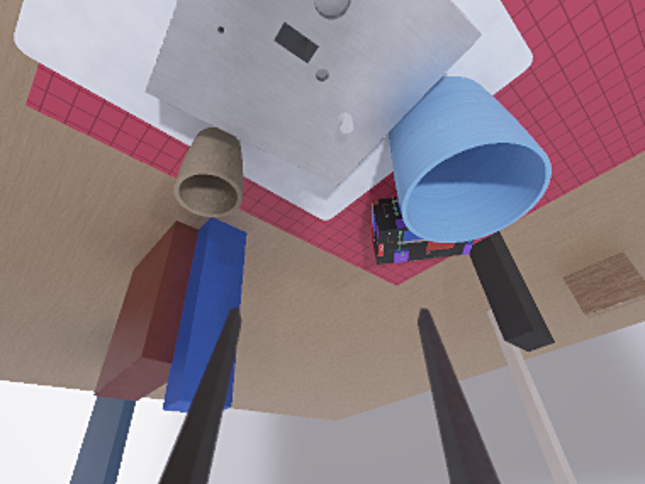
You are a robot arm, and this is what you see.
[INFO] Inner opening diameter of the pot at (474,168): 128 millimeters
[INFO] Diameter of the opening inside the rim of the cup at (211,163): 57 millimeters
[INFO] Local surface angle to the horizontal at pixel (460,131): 87 degrees
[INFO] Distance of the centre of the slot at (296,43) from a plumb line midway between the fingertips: 21 millimeters
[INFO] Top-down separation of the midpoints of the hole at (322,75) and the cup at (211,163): 159 millimeters
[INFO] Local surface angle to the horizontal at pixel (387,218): 90 degrees
